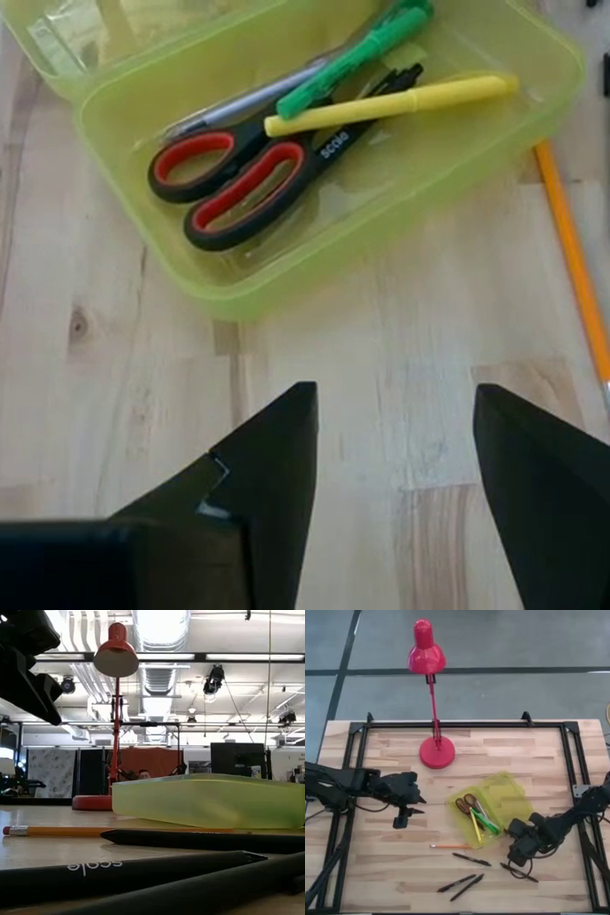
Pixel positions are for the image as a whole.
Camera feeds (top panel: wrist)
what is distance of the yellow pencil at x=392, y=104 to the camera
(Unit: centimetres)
Approx. 26.9 centimetres
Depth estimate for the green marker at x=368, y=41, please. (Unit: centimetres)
Approx. 29.2 centimetres
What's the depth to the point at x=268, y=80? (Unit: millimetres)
Approx. 308 millimetres
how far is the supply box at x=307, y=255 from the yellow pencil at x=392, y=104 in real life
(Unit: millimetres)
Approx. 93 millimetres
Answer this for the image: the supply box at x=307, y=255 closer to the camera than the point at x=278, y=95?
Yes
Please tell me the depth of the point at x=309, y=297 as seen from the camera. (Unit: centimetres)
Approx. 25.5 centimetres
